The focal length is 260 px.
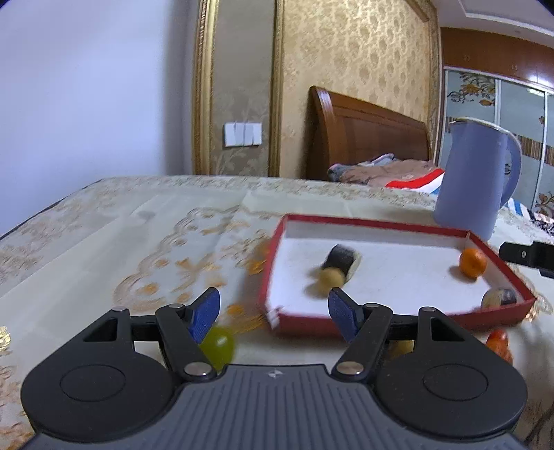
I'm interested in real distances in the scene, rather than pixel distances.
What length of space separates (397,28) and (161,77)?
2035 mm

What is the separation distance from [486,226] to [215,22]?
105.0 centimetres

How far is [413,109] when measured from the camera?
6.757 feet

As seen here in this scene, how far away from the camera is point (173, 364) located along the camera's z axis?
0.198 feet

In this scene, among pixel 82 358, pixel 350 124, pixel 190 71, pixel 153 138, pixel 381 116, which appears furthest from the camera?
pixel 381 116

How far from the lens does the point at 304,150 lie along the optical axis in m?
1.29

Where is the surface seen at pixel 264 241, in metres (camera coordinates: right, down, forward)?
(-0.014, 0.016, 0.363)

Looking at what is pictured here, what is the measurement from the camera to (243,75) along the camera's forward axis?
894mm

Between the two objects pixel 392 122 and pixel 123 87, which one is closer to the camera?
pixel 123 87

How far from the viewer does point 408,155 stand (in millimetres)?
1915

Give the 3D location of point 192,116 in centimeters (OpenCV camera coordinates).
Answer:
(-29.3, -40.2, 83.0)

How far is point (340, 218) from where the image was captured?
361mm

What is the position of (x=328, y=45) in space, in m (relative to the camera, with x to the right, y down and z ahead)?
(0.299, -1.029, 1.162)

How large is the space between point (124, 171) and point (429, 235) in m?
0.94

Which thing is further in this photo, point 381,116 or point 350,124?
point 381,116

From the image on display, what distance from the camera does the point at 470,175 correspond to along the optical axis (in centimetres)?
38.5

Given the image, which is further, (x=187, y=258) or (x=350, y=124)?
(x=350, y=124)

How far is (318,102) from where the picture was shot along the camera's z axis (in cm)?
117.9

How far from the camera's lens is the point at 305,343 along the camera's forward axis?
19.9cm

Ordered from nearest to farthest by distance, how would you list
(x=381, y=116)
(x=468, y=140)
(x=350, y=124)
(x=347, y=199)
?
(x=468, y=140) → (x=347, y=199) → (x=350, y=124) → (x=381, y=116)

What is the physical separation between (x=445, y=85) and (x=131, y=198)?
4.03 m

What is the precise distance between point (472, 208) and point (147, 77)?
104.7 centimetres

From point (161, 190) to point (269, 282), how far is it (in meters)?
0.44
